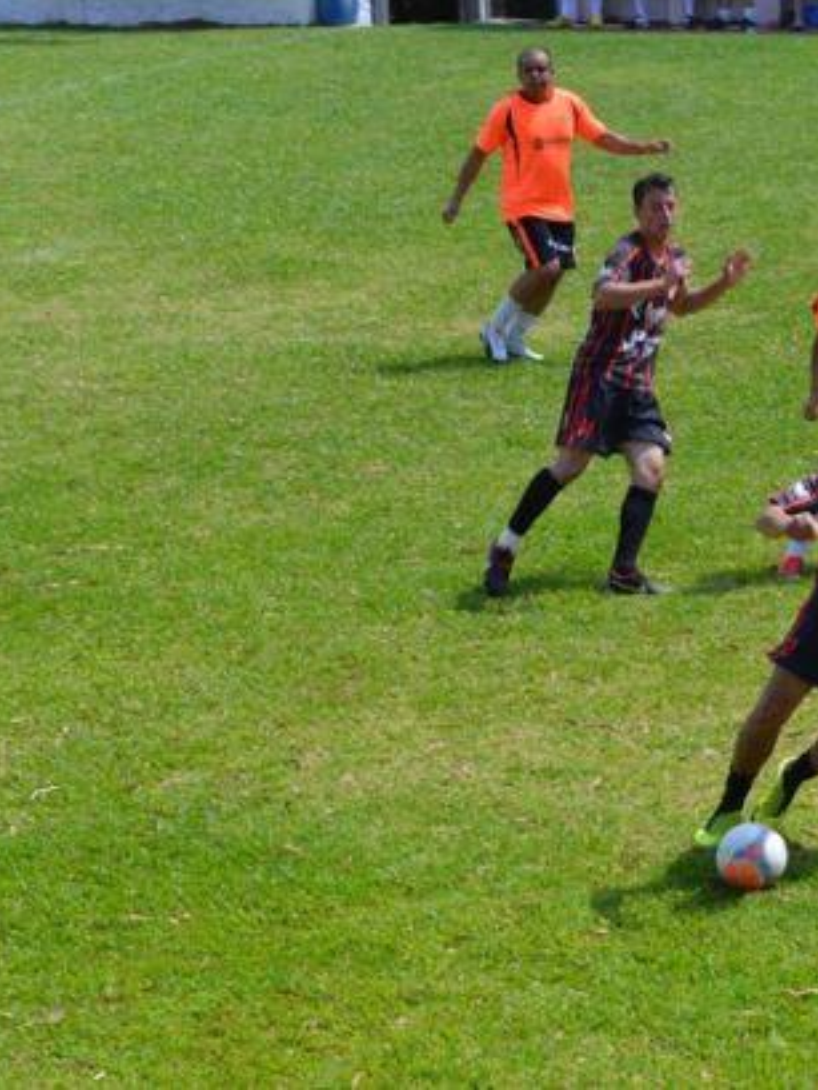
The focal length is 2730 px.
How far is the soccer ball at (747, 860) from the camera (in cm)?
1010.9
